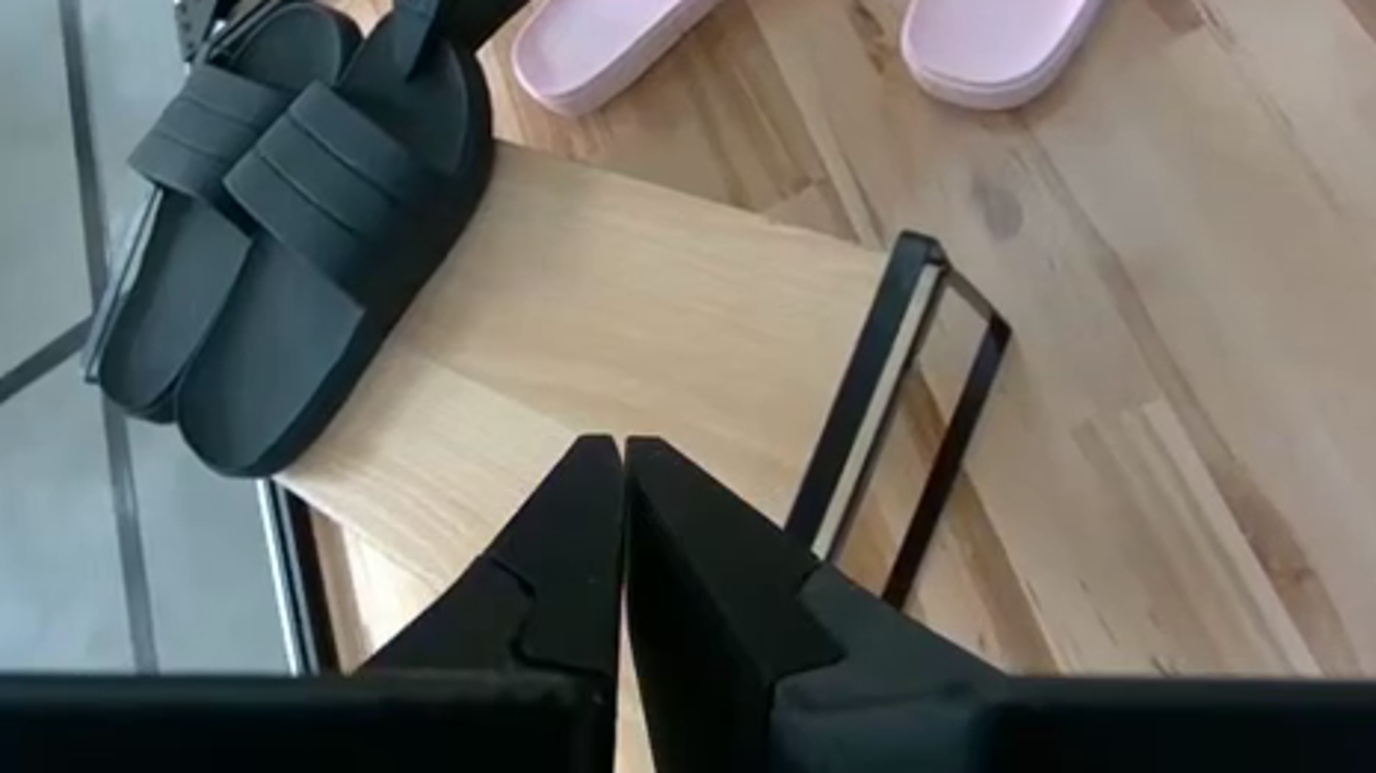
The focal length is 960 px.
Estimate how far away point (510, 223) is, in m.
0.43
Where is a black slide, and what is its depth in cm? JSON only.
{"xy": [359, 179], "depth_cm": 41.9}
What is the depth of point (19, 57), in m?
2.85
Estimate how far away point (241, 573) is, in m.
1.93
